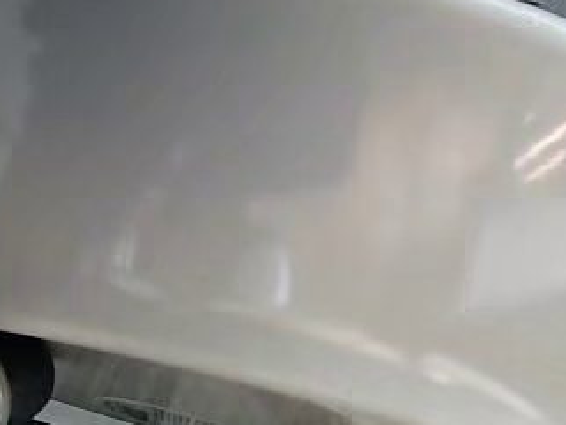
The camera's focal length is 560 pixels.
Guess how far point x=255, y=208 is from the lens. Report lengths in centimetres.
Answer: Somewhere near 7.3 cm.
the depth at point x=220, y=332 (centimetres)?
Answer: It's roughly 7.4 cm from the lens.
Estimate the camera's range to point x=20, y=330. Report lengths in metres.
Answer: I'd say 0.077 m.
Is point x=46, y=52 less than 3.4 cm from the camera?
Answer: No
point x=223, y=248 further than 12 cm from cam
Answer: No
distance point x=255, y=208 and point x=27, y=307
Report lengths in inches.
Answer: Around 1.4 in.
